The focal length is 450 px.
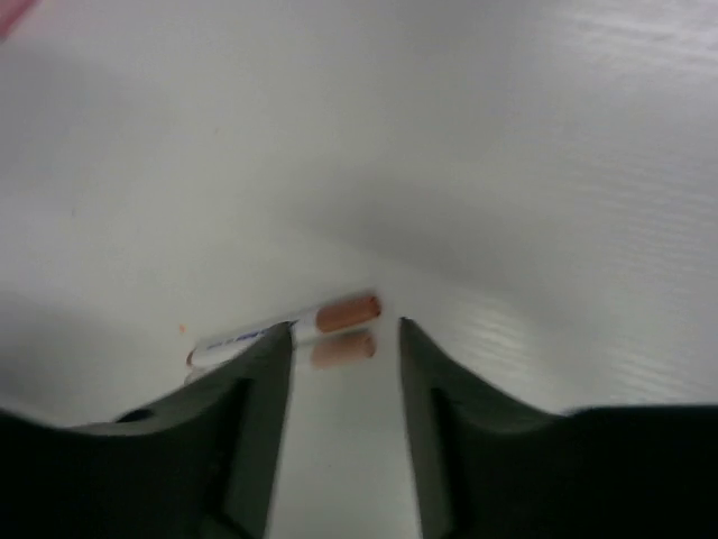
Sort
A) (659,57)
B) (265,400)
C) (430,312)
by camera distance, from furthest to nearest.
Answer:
(430,312)
(659,57)
(265,400)

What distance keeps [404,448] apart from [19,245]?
10.81 inches

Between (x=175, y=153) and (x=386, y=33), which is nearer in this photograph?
(x=386, y=33)

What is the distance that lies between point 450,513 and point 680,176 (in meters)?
0.153

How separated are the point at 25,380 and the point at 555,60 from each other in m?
0.393

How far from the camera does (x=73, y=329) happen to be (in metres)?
0.290

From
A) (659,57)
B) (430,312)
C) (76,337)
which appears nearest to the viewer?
(659,57)

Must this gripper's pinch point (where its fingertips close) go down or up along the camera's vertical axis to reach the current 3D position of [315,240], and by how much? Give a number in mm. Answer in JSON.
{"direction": "up", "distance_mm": 34}

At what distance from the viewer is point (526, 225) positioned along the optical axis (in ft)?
0.586

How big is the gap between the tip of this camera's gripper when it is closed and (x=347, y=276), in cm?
6.5

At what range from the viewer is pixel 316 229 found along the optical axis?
210mm

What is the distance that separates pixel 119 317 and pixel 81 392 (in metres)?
0.079

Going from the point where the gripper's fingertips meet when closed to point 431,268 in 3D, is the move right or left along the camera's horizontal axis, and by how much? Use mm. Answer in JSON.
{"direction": "right", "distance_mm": 36}

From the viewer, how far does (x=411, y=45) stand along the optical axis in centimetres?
17.5

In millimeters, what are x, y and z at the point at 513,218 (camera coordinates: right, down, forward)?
(62, -22, 180)

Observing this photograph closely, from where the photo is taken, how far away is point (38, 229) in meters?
0.276

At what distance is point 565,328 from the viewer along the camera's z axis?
0.184 m

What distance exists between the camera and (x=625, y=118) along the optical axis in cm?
15.8

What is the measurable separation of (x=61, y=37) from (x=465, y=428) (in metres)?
0.281

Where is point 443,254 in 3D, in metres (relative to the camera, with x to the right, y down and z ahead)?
(0.036, -0.008, 0.193)

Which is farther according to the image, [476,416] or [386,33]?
[386,33]

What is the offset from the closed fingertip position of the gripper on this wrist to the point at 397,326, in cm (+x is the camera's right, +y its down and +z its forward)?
(2.2, 0.6, 6.1)

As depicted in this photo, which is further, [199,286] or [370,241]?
[199,286]

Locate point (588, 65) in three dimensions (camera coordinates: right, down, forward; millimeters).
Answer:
(81, -74, 157)

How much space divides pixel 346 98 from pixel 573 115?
0.298 feet

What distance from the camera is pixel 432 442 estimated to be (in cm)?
7.3

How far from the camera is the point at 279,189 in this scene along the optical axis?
0.694 feet
